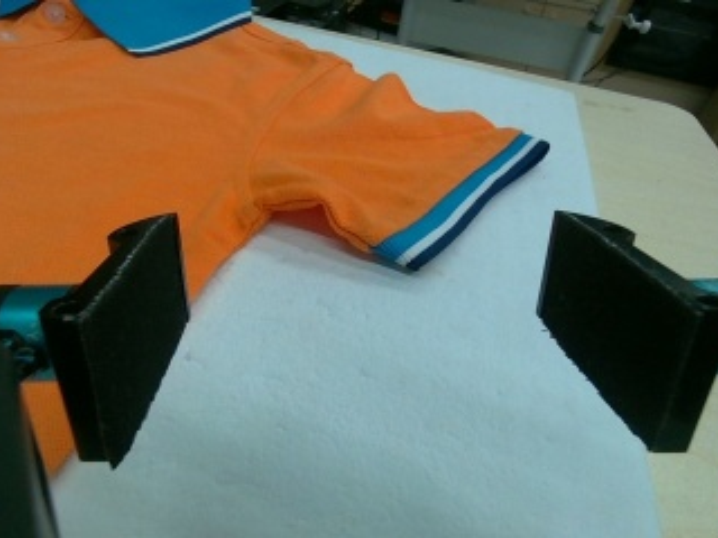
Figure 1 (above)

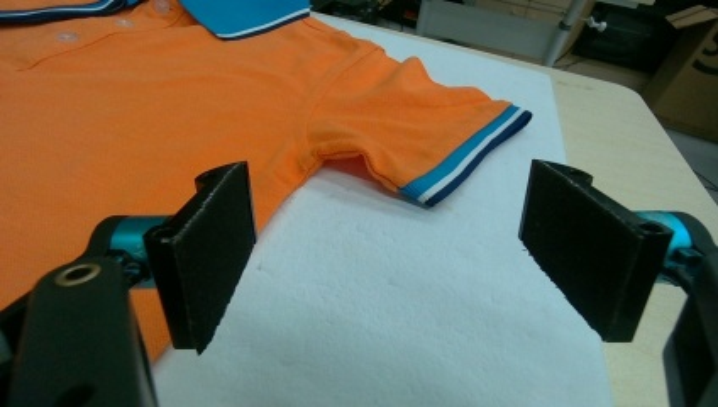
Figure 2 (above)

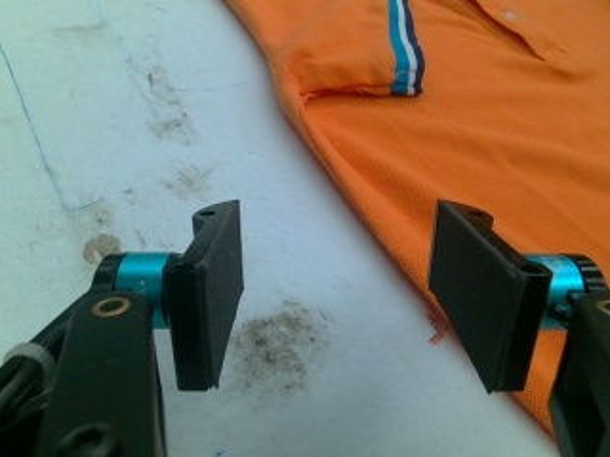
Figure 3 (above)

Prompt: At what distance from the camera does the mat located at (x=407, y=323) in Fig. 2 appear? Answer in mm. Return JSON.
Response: {"value_mm": 140}

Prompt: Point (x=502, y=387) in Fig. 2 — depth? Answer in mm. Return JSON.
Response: {"value_mm": 126}

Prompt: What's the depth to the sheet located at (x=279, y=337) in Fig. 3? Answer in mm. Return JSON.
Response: {"value_mm": 128}

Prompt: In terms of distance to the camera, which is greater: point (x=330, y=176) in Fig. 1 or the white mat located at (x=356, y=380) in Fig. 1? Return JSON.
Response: {"value": "point (x=330, y=176) in Fig. 1"}

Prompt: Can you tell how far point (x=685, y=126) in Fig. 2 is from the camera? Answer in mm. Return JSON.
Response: {"value_mm": 1419}

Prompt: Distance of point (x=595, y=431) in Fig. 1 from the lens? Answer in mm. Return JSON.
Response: {"value_mm": 151}

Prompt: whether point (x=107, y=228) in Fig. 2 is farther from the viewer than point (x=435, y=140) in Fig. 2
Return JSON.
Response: {"value": false}

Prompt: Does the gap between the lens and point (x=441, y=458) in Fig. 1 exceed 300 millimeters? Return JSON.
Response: {"value": false}

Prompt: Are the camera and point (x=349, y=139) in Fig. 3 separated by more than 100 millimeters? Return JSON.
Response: {"value": true}

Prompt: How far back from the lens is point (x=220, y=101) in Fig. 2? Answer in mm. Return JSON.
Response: {"value_mm": 234}

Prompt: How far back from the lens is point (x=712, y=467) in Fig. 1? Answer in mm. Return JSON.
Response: {"value_mm": 156}

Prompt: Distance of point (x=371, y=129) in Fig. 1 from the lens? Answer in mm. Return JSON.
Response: {"value_mm": 257}

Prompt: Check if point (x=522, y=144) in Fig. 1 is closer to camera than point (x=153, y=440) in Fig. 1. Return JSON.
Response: {"value": false}

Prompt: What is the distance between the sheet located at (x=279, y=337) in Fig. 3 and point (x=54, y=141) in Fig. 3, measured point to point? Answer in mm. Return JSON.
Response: {"value_mm": 124}

